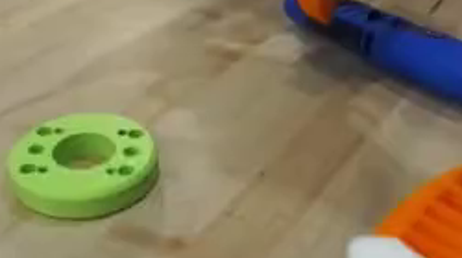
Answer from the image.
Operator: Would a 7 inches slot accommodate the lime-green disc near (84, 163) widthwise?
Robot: Yes
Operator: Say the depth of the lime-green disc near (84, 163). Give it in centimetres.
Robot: 44.1 centimetres
